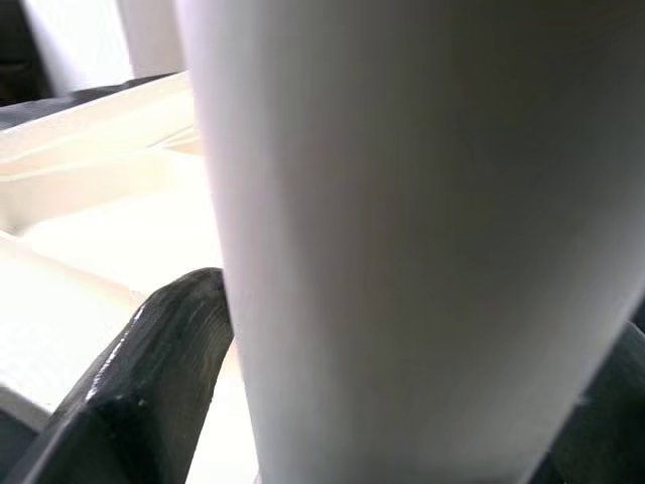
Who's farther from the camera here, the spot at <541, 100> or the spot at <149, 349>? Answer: the spot at <149, 349>
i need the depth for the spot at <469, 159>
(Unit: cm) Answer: 4.6 centimetres
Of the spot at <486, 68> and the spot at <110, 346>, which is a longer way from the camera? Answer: the spot at <110, 346>
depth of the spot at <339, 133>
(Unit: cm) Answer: 4.9 centimetres
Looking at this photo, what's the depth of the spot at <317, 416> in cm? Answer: 6.5 centimetres
